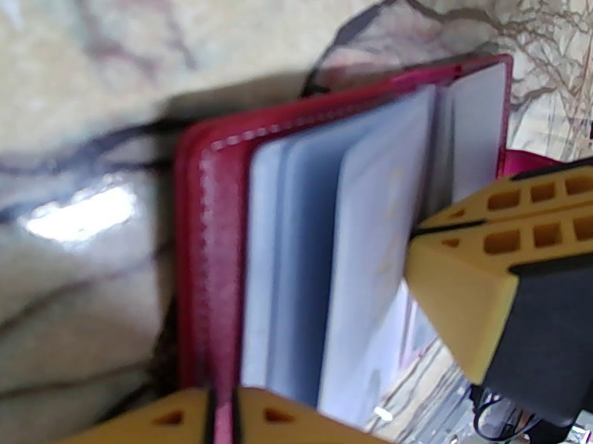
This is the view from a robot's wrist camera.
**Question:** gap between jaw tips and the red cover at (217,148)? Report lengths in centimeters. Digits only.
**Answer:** 4.9

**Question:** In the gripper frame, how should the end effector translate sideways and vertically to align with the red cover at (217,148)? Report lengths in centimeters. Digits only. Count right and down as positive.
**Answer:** [0.4, -4.8]

